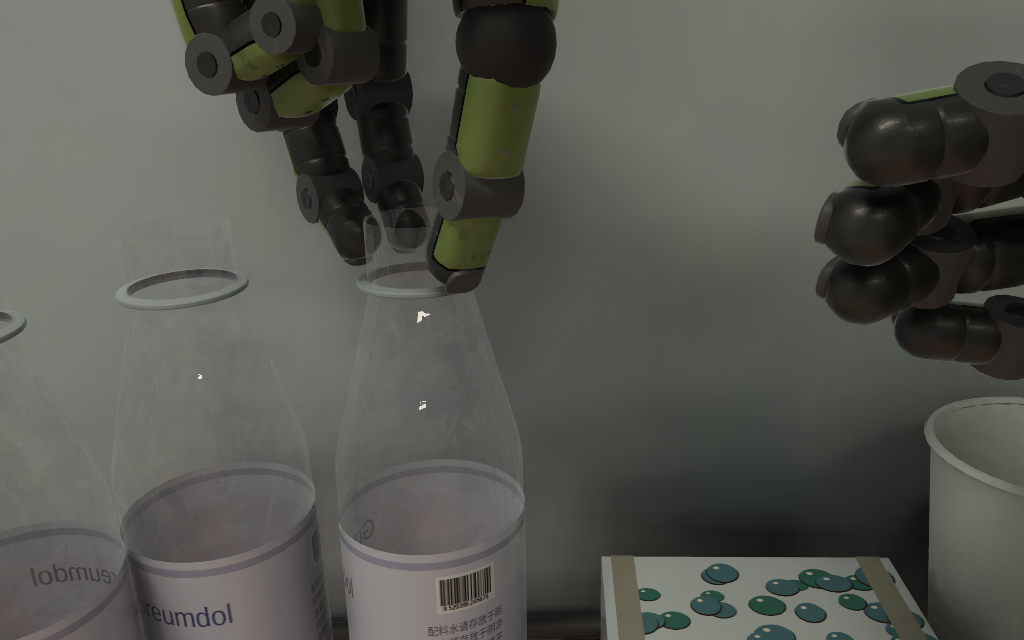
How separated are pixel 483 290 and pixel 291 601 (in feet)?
0.400

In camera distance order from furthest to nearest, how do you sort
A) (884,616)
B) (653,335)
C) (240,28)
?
(653,335) → (884,616) → (240,28)

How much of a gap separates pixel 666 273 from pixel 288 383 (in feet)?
0.479

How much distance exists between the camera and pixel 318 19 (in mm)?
186

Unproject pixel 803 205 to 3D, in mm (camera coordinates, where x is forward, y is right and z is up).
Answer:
(295, 102, 40)

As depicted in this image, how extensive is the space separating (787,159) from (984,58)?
70 mm

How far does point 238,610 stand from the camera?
24.4 centimetres

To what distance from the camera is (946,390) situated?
318 millimetres

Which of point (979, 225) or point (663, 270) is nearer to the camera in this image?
point (979, 225)

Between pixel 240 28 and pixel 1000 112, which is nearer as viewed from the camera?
pixel 1000 112

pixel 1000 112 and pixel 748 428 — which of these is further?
pixel 748 428

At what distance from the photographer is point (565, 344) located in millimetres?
312

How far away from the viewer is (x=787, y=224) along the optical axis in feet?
0.974

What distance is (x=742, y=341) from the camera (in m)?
0.312

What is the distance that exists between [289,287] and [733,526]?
19.6 cm

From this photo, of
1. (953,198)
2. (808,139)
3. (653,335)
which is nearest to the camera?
(953,198)

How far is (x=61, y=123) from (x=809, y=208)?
25.8 centimetres

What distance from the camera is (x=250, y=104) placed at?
0.210 m

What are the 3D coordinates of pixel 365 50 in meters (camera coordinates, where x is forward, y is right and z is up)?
(0.193, -0.034, 0.062)

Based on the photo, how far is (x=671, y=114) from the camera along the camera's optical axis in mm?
284

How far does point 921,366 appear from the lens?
0.315m

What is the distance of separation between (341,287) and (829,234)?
19.6 centimetres

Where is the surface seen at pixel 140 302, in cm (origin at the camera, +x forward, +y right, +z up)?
(22.4, -9.9, 0.5)
